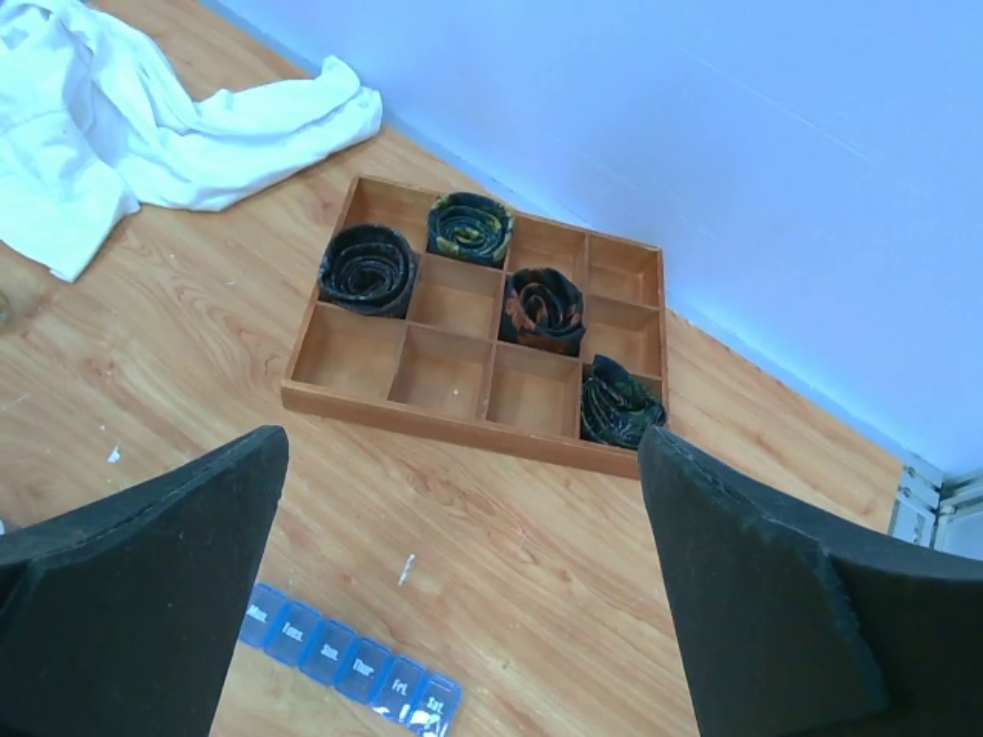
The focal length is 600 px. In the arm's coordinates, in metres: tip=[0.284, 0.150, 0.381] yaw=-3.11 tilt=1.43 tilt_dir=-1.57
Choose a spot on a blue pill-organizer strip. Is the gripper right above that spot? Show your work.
Blue pill-organizer strip: pixel (354, 664)
Where the gripper would land: (369, 638)
Offset right in the picture ≈ -0.010 m
Offset up in the picture ≈ -0.020 m
Picture right, in the arm's axes = (cos(yaw), sin(yaw)) = (cos(-3.11), sin(-3.11)) = (-1.000, -0.032)
Picture up, in the arm's axes = (-sin(yaw), cos(yaw)) = (0.032, -1.000)
Move = offset right × picture right + offset up × picture up = -0.010 × (-1.000, -0.032) + (-0.020) × (0.032, -1.000) = (0.009, 0.020) m
Target = tip + move = (0.284, 0.150) + (0.009, 0.020) = (0.293, 0.170) m
Length of the move = √(0.009² + 0.020²) = 0.022 m
Lined up (within 0.02 m)? 0.022 ≥ 0.02, so no
